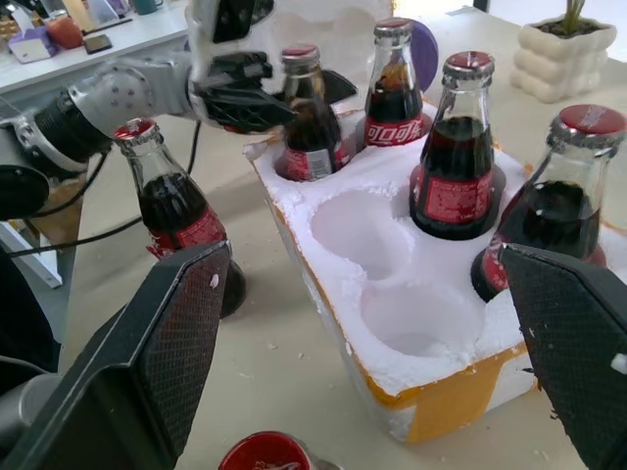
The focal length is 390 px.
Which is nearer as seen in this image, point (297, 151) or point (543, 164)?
point (543, 164)

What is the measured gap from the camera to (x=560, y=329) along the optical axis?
7.6 centimetres

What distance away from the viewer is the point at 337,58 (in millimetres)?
460

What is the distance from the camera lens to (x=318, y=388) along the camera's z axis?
0.948 feet

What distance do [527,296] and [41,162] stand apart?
0.39 m

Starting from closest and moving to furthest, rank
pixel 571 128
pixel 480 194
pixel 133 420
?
1. pixel 133 420
2. pixel 571 128
3. pixel 480 194

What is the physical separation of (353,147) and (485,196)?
12.3 cm

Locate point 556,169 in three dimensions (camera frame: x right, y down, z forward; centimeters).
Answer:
(11.7, -3.1, 18.0)

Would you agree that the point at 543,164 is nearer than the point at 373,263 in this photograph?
Yes

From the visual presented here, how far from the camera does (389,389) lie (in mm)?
187

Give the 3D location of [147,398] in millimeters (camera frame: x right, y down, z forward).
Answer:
(-26, 26, 61)

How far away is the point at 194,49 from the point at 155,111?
0.07 metres

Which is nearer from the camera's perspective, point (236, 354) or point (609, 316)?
point (609, 316)

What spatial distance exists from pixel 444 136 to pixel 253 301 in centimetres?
21.7

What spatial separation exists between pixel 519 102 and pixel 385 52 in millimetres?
352

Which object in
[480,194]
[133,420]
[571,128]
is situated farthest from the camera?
[480,194]

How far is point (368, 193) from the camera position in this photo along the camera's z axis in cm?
30.6

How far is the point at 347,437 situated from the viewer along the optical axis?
0.857ft

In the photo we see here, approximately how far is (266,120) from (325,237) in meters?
0.10

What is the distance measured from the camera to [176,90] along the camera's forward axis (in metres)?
0.34

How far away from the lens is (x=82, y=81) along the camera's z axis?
0.34 metres

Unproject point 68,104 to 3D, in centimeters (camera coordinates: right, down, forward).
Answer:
(-20.9, -11.4, 33.1)

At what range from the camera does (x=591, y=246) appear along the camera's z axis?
199 mm
